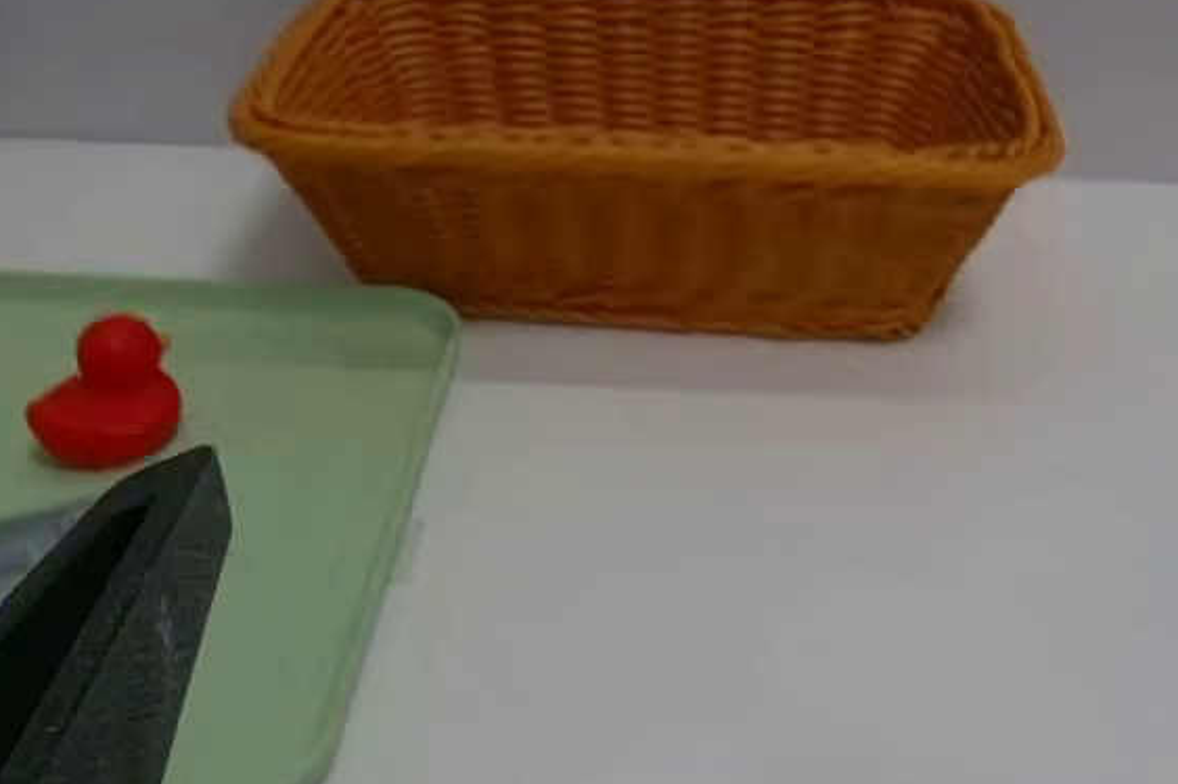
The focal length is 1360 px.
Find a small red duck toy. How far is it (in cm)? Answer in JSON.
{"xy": [105, 417], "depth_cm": 43.8}
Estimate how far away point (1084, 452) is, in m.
0.465
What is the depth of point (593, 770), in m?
0.353
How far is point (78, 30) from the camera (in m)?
0.637
